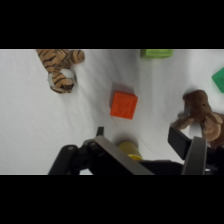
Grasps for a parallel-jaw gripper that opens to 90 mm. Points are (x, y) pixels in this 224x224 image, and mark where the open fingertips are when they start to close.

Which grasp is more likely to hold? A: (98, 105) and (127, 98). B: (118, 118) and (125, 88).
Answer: B

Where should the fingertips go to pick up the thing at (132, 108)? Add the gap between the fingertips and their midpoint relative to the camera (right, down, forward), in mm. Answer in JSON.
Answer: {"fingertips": [[107, 101], [137, 107]], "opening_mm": 79, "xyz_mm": [27, -24, 312]}

